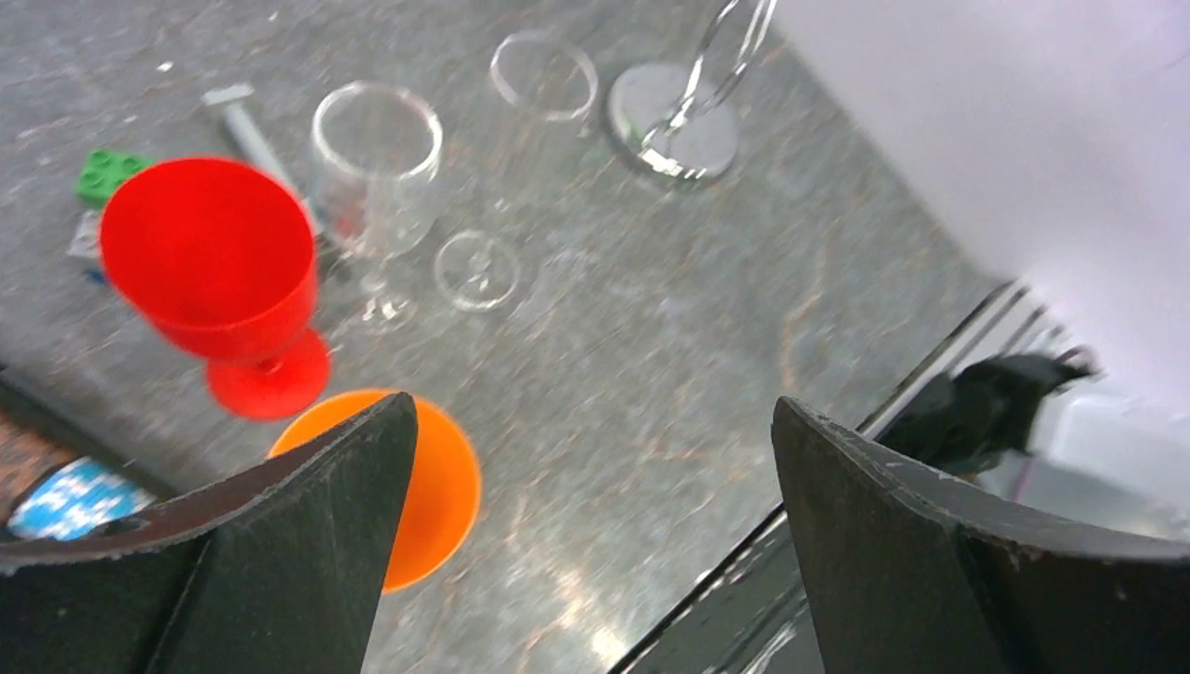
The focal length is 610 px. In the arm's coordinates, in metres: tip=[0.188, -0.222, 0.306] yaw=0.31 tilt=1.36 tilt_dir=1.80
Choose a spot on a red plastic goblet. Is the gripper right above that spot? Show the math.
Red plastic goblet: at (208, 253)
Spot straight below the gripper: (449, 555)
Offset right in the image ≈ -0.151 m
Offset up in the image ≈ 0.130 m
Image right, in the arm's axes = (cos(yaw), sin(yaw)) = (cos(0.31), sin(0.31)) = (0.952, 0.305)
Image up, in the arm's axes = (-sin(yaw), cos(yaw)) = (-0.305, 0.952)
Move = offset right × image right + offset up × image up = -0.151 × (0.952, 0.305) + 0.130 × (-0.305, 0.952) = (-0.183, 0.078) m
New position = tip + move = (0.188, -0.222) + (-0.183, 0.078) = (0.005, -0.144) m
Distance to move = √((-0.183)² + 0.078²) = 0.199 m
Lined up (within 0.02 m)? 0.199 ≥ 0.02, so no
